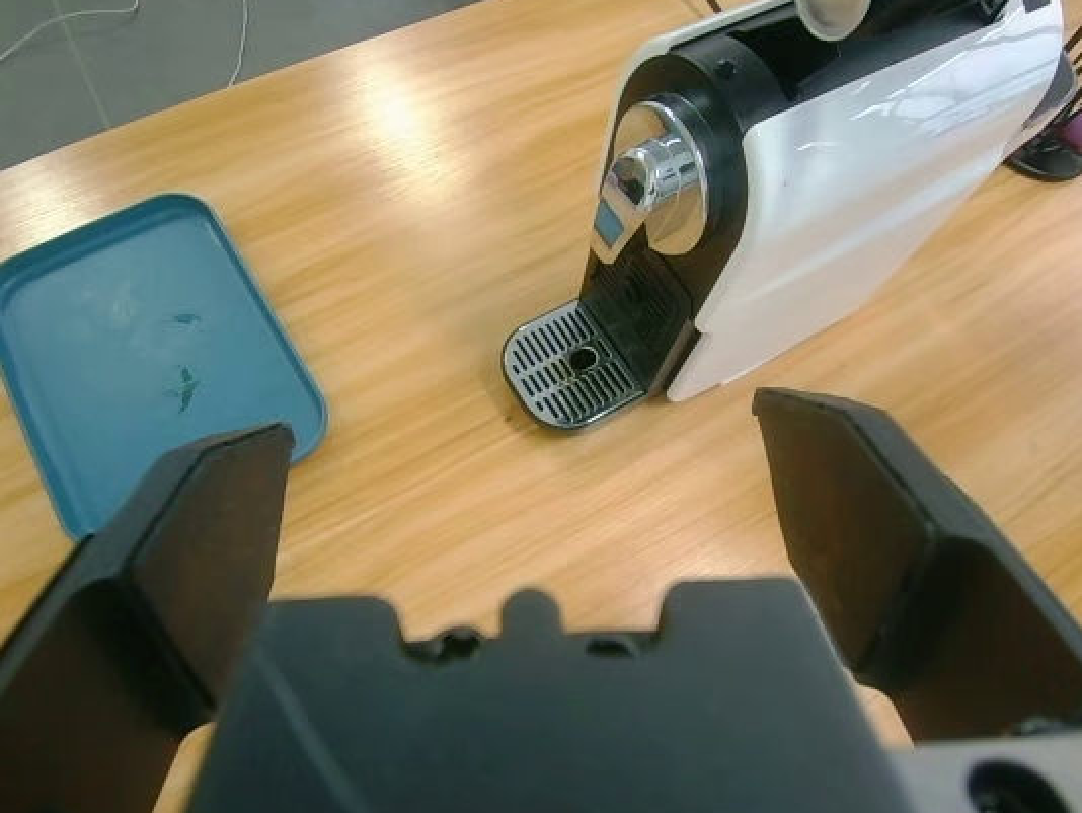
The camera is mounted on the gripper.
### Where, right or left, would the white coffee machine located at (783, 165) be in a left-right mirrored copy of the picture?
Left

### Measuring x from the photo's centre, increasing to the right, is the blue tray located at (140, 343)'s horizontal error positive or negative?
Negative

### With sorted(objs, key=lambda o: o.x), would the white coffee machine located at (783, 165) appear before or after a detection at the image's centre column?
After

